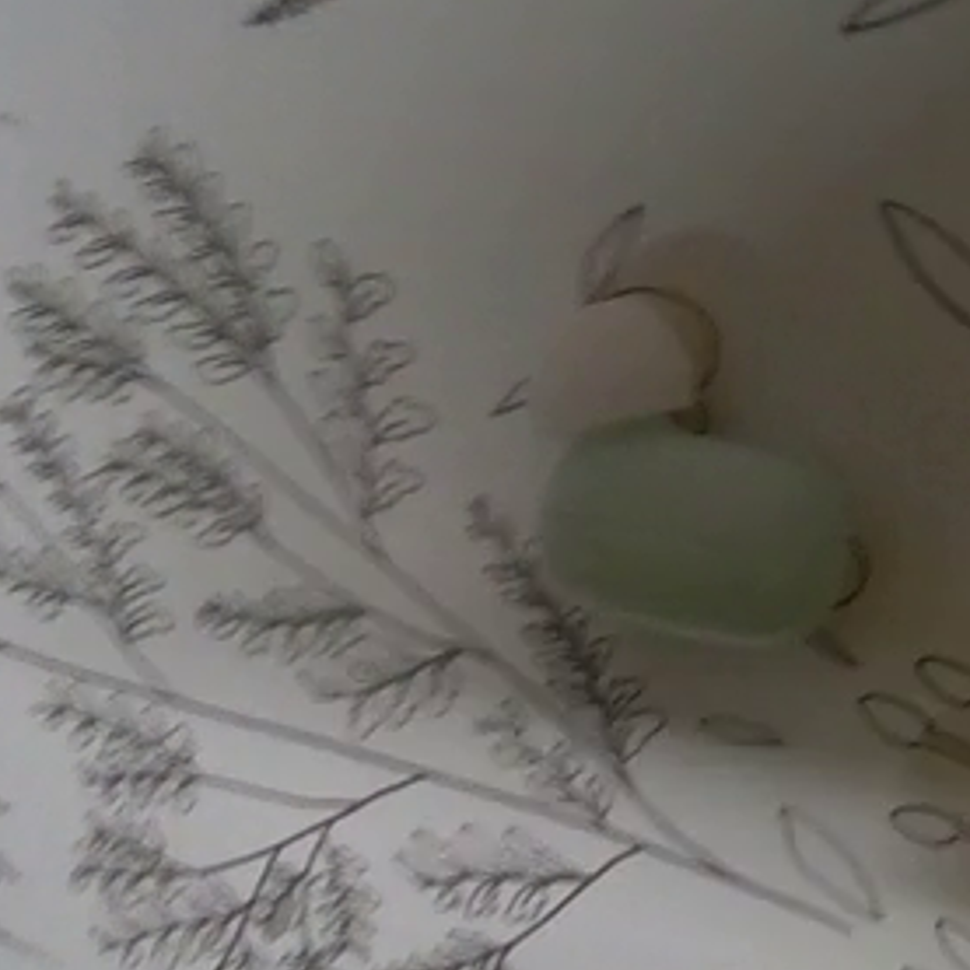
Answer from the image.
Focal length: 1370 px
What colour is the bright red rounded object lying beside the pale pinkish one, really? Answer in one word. Green
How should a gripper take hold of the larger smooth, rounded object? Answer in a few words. Gently, across its narrower sides
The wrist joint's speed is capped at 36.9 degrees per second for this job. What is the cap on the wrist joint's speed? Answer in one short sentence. The wrist joint's speed is capped at 36.9 degrees per second.
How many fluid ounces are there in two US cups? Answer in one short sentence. Two US cups hold 16 US fluid ounces.
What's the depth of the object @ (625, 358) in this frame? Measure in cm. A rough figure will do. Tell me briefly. Estimated at 10 cm.
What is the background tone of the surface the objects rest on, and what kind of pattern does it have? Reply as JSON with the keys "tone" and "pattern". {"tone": "pale grey", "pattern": "leafy plant sprigs"}
